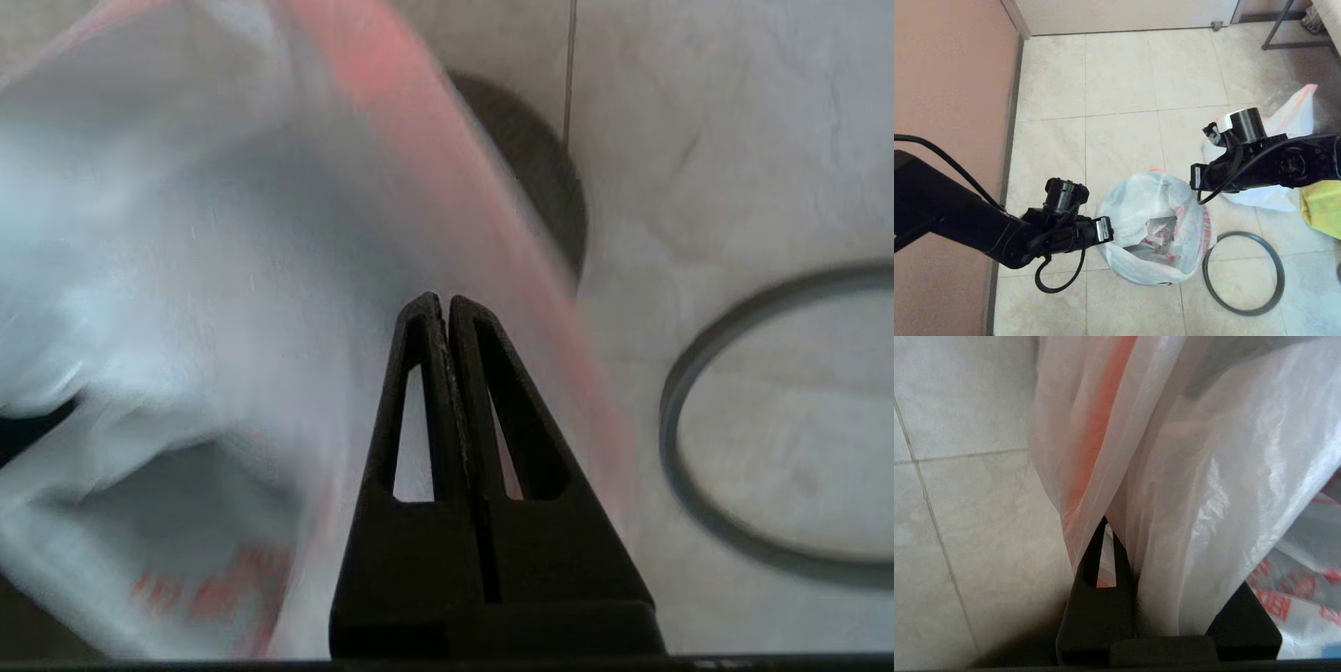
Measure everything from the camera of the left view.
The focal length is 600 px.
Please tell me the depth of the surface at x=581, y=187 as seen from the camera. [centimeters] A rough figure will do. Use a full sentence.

The surface at x=581, y=187 lies at roughly 39cm from the camera.

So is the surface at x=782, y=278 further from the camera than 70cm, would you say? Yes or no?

no

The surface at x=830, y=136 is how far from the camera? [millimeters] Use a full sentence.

From the lens, the surface at x=830, y=136 is about 343mm away.

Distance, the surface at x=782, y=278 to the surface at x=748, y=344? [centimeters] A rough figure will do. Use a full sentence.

The Euclidean distance from the surface at x=782, y=278 to the surface at x=748, y=344 measures 5cm.

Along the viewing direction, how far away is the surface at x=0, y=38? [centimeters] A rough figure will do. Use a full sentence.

The distance between the lens and the surface at x=0, y=38 is 46cm.

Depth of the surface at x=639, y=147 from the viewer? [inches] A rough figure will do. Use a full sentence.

The camera sees the surface at x=639, y=147 at a depth of 15in.

